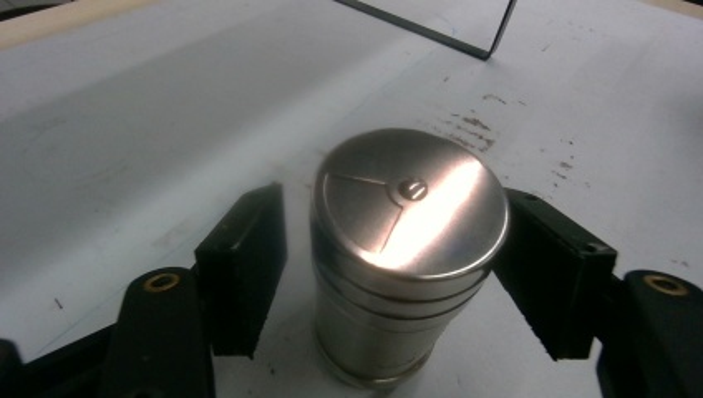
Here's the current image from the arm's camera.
The spot at pixel (587, 281) or the spot at pixel (579, 42), farther from camera?
=> The spot at pixel (579, 42).
Which one is more distant from the lens: the spot at pixel (335, 198) or the spot at pixel (388, 55)?
=> The spot at pixel (388, 55).
Between the spot at pixel (47, 302) and the spot at pixel (161, 50), how much farther out is the latter?
=> 11.2 centimeters.
What distance is there between the brushed steel canister at pixel (407, 249) and the spot at pixel (161, 50)?
=> 25.6 centimeters.
Quick one: depth of the brushed steel canister at pixel (407, 249)?
=> 5.6 centimeters.
What's the depth of the spot at pixel (295, 203) in this frame?
=> 16.8 centimeters.
